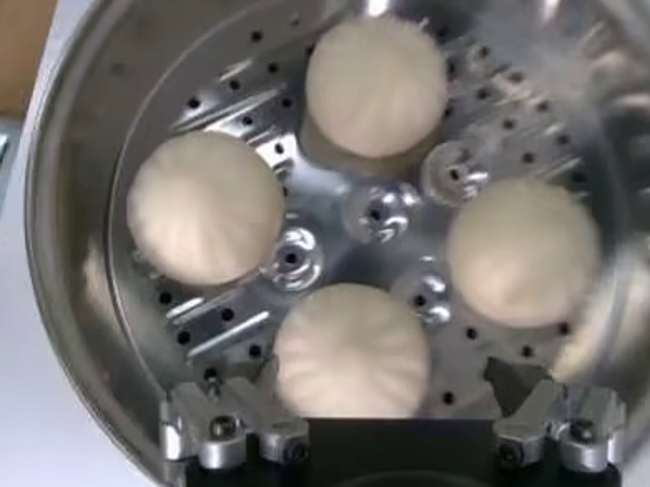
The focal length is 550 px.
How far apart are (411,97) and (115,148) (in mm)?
152

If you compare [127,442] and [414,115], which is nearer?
[127,442]

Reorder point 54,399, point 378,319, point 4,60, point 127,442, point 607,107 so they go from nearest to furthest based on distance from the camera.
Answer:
1. point 127,442
2. point 378,319
3. point 607,107
4. point 54,399
5. point 4,60

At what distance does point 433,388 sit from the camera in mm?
281

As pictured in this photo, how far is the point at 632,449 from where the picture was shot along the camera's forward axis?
0.683 ft

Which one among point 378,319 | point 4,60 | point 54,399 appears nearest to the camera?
point 378,319

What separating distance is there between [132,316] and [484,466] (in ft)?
0.644

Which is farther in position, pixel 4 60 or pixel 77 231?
pixel 4 60

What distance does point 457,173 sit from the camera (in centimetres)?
30.0

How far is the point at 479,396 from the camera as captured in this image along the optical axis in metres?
0.281

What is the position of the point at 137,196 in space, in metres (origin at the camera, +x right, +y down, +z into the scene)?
(-0.085, -0.021, 0.257)

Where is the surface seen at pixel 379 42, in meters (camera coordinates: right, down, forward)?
(0.027, -0.099, 0.270)

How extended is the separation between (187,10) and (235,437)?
22.1 cm

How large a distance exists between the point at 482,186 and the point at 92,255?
8.01 inches

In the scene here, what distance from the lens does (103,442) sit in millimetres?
417

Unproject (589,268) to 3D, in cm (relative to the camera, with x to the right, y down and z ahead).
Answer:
(12.5, 1.2, 25.3)

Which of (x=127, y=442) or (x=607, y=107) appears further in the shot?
(x=607, y=107)

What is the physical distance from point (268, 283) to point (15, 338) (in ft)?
0.850

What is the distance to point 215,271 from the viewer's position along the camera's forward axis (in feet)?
0.852

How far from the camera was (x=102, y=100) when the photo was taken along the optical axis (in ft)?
0.856

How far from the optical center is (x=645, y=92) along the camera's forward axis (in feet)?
0.810

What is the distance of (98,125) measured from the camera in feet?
0.868
